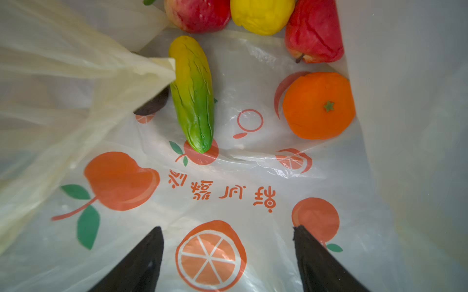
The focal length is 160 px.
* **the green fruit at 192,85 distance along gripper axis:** 116 millimetres
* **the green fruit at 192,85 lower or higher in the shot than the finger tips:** higher
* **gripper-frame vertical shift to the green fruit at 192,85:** up 59 millimetres
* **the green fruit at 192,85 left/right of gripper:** left
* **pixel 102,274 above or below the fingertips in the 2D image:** below
